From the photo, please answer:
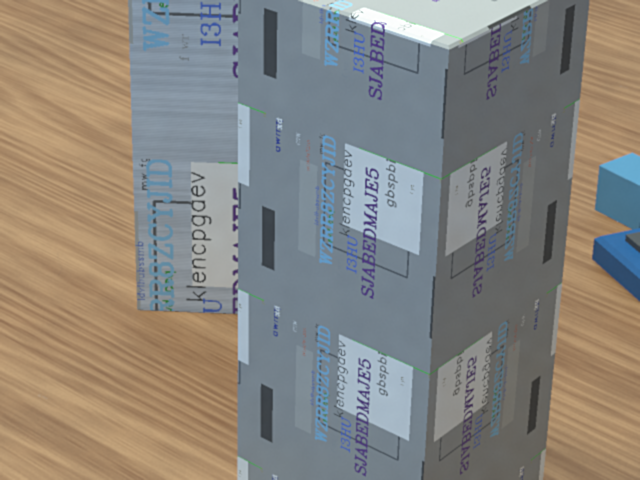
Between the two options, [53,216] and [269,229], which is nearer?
[269,229]

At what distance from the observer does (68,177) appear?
2.866 feet

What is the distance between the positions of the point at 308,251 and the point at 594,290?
0.849 feet

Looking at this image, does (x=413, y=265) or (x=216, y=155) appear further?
(x=216, y=155)

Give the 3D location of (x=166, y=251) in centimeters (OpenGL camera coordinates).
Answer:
(-6.2, -0.5, -75.5)

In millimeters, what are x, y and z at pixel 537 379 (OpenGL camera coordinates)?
(70, -45, -608)

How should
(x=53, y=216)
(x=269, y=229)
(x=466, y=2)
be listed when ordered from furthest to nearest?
1. (x=53, y=216)
2. (x=269, y=229)
3. (x=466, y=2)

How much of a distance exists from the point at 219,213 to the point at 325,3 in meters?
0.23

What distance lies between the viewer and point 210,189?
2.431 feet

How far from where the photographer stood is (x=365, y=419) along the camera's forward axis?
57.5cm

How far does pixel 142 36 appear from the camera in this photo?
0.71 metres

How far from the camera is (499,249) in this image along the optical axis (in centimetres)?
55.9

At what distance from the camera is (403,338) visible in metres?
0.55

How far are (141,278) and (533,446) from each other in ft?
0.68

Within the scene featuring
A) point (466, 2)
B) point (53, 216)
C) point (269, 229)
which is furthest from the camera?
point (53, 216)

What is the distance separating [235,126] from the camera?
0.73 m

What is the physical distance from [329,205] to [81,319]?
23.8 centimetres

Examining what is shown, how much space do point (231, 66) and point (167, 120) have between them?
34mm

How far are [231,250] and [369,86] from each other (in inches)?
9.46

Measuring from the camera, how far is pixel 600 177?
84.7cm

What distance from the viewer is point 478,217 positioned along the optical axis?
54.2 centimetres

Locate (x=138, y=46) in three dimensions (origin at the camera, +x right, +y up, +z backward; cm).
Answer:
(-6.9, 7.3, -71.3)

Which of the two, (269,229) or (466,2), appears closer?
(466,2)
